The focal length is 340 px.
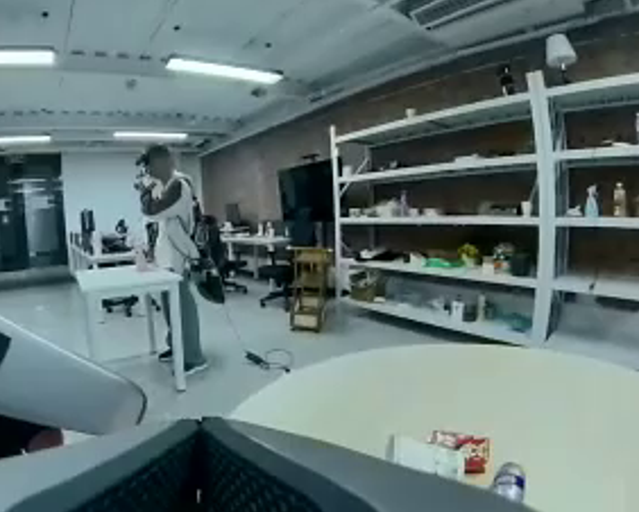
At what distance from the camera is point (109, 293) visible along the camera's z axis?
5.317 ft

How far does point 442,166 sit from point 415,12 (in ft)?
4.171

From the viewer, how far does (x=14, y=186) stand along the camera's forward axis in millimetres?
3674

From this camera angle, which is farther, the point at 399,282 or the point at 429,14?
the point at 399,282

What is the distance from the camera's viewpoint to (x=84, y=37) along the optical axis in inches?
89.89

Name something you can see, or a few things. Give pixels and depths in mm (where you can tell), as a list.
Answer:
- person [166,220]: 2051 mm
- red wrapper [463,449]
- small white desk [134,284]: 1734 mm
- small can [510,481]

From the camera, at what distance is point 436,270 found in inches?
118.24

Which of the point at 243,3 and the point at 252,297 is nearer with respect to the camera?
the point at 243,3

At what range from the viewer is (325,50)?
11.662 feet

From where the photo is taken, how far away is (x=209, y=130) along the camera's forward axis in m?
5.281

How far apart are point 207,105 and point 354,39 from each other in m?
2.528

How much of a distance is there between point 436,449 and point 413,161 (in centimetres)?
362.0

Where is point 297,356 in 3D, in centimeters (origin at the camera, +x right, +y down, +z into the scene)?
(-14.3, 77.6, 263.3)

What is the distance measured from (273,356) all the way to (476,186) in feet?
7.847

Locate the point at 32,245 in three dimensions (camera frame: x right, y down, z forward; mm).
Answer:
(-4170, -154, 3905)

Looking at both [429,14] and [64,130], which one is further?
[64,130]

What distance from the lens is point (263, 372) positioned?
2.326 m

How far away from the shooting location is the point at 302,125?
485.9cm
